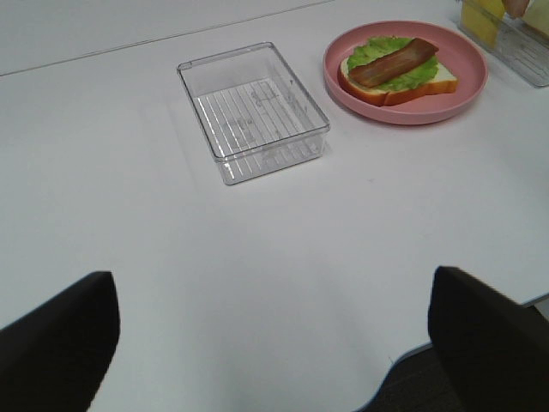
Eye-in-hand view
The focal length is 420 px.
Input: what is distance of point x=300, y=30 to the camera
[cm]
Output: 68.3 cm
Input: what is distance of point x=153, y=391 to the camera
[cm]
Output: 33.7 cm
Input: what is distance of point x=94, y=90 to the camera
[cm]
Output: 60.1 cm
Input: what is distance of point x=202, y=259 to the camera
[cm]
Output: 41.4 cm
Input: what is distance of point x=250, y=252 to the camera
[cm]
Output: 41.6 cm
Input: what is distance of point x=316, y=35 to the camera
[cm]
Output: 66.9 cm
